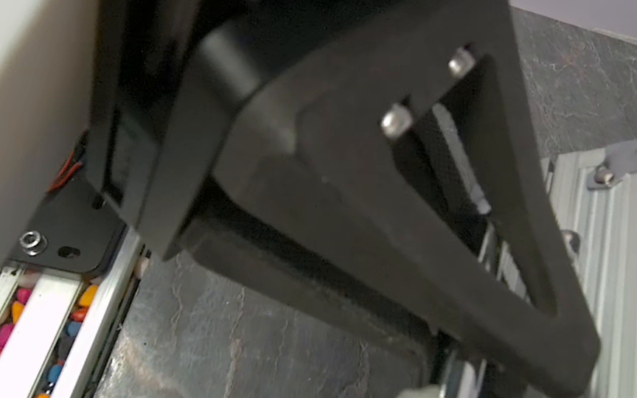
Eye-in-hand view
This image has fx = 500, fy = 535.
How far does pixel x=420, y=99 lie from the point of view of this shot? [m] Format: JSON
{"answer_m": 0.079}

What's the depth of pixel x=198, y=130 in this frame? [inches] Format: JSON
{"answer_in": 2.9}

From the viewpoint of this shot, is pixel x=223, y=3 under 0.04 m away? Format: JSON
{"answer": false}

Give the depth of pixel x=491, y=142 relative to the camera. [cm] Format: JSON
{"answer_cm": 9.6}

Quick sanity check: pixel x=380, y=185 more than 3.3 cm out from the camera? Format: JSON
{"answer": true}

